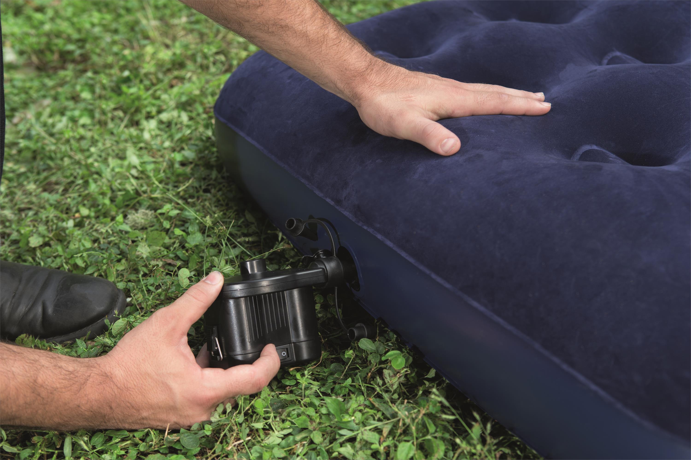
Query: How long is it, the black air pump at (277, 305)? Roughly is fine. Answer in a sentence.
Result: My estimate is 149 mm.
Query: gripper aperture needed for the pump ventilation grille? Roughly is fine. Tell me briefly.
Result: About 41 mm across.
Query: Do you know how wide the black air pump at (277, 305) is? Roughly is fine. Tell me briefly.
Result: Probably around 105 mm.
